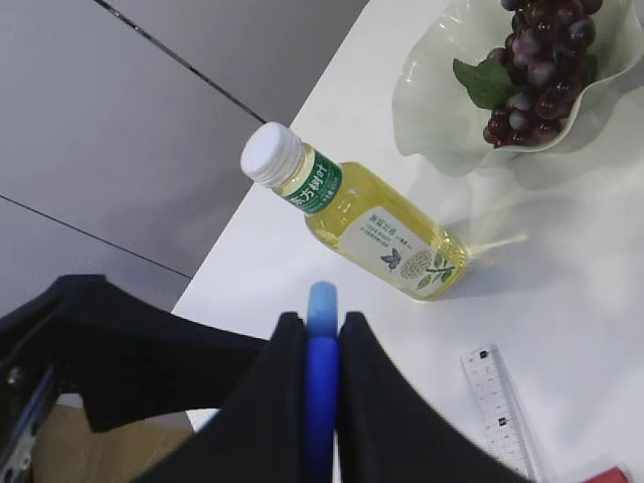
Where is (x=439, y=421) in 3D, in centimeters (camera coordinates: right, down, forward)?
(1.7, 3.0, 7.4)

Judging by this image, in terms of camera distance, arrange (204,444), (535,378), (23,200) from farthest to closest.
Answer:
(23,200) > (535,378) > (204,444)

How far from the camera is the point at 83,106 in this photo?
3.158 feet

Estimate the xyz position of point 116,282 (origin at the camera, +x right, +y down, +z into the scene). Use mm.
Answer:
(-485, 140, 1158)

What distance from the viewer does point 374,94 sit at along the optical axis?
62.0 centimetres

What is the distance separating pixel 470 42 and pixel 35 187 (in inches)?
34.77

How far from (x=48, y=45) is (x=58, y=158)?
0.214 meters

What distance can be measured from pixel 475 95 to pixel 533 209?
12.4 cm

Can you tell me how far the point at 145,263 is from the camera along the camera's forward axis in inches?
46.05

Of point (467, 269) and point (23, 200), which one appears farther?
point (23, 200)

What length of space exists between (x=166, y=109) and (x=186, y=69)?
91 mm

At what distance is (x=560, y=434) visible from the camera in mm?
313

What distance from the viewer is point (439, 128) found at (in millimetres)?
483

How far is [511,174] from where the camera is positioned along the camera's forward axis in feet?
1.392

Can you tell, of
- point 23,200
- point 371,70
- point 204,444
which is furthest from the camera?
point 23,200

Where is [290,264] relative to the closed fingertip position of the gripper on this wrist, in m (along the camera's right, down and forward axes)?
(-0.040, 0.025, 0.469)

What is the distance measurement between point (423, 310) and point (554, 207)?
0.441 feet

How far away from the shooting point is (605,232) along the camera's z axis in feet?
1.142

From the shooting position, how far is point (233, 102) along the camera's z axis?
43.01 inches

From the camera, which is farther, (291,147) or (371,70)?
(371,70)

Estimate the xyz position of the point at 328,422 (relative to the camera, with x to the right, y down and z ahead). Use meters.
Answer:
(0.001, 0.036, 0.089)

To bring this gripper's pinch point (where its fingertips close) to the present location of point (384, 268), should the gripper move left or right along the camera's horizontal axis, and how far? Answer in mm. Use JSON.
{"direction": "right", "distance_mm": 48}

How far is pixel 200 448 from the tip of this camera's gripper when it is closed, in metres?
0.056

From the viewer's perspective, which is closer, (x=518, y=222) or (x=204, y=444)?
(x=204, y=444)

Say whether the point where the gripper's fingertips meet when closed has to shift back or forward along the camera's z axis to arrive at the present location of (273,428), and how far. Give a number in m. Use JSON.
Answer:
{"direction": "back", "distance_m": 0.049}

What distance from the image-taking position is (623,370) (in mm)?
304

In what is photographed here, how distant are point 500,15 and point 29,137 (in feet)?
2.851
